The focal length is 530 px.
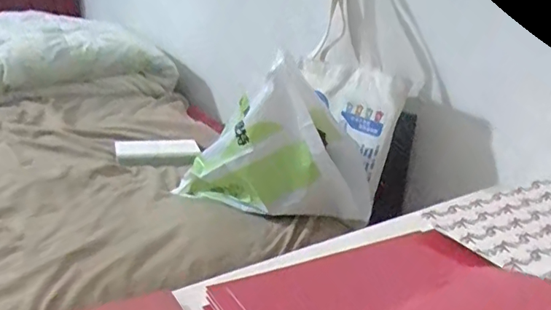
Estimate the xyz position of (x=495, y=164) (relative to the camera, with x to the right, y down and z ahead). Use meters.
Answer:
(0.354, 0.015, 0.849)

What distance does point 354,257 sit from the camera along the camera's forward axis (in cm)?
52.2

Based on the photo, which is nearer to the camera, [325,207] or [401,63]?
[325,207]

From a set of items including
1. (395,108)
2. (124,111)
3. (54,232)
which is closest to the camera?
(54,232)

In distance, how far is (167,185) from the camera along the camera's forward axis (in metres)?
1.020

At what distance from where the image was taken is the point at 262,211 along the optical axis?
0.870 m

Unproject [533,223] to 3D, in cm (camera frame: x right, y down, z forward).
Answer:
(29.2, 7.7, 60.0)

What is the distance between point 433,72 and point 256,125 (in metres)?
0.358

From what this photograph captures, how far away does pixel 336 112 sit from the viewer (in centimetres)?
93.9

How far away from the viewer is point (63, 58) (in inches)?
51.29

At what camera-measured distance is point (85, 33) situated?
4.418 ft

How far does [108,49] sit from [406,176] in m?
0.824

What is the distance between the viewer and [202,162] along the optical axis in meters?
0.920

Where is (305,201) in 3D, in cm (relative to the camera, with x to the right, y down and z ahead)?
(4.6, 7.3, 83.2)

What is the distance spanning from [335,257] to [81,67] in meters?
1.023

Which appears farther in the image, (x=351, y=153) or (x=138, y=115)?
(x=138, y=115)

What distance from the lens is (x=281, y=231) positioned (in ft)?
2.719

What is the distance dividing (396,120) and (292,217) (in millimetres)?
238

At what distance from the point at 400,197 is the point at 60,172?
626 mm

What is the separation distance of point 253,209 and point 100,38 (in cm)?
71.5

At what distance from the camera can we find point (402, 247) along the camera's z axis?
546 mm

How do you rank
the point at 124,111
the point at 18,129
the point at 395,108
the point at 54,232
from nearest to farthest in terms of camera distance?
the point at 54,232 → the point at 395,108 → the point at 18,129 → the point at 124,111

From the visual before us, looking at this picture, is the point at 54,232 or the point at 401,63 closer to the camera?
the point at 54,232
